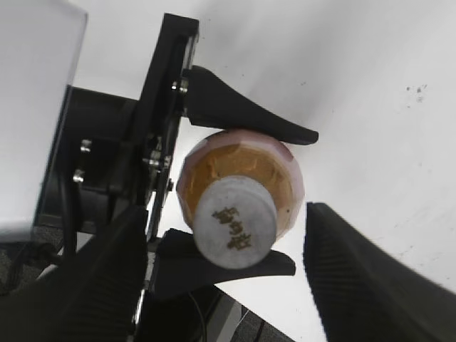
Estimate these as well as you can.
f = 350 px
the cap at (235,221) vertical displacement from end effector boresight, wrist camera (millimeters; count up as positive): 8
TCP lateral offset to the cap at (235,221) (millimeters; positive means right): 3
